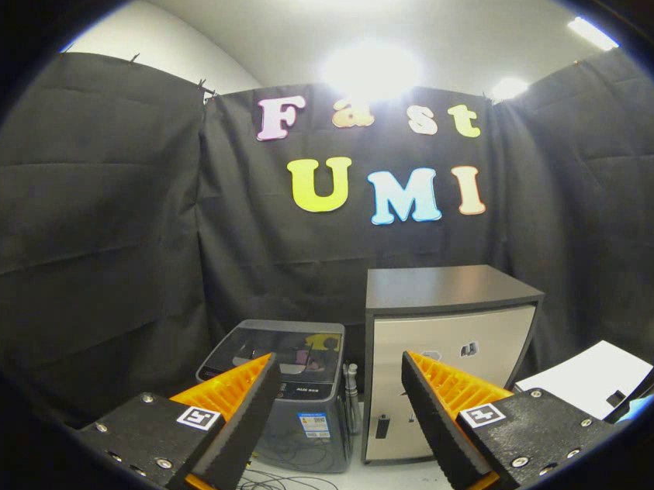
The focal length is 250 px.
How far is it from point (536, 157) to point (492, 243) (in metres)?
0.602

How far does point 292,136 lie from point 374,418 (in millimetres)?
1409

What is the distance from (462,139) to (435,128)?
0.175 m

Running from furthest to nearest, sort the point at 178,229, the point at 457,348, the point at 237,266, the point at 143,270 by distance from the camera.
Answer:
the point at 237,266 → the point at 178,229 → the point at 143,270 → the point at 457,348

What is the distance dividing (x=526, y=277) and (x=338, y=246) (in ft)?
3.240

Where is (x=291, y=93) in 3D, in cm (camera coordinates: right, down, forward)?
(-22.4, -100.2, 120.9)

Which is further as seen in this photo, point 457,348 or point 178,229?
point 178,229

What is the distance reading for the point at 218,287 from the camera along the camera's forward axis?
1150mm

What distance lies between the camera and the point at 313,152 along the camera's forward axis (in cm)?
124.9

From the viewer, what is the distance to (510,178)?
1.096m

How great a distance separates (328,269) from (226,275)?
503 millimetres

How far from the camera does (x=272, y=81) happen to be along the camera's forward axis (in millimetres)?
2025

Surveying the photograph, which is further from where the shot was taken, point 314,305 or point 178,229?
point 314,305

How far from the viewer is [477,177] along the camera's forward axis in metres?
1.169

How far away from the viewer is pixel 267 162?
1.219 m

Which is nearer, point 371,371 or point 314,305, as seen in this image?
point 371,371

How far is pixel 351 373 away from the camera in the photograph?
2.381 ft

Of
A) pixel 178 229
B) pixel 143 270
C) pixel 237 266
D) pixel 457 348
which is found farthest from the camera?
pixel 237 266

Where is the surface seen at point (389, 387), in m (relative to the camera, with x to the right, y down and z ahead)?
(0.130, 0.358, 0.463)

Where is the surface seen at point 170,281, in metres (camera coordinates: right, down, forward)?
(-0.671, 0.169, 0.927)

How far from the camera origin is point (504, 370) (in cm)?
43.8

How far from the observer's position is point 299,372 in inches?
21.64

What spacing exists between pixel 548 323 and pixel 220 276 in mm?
1601
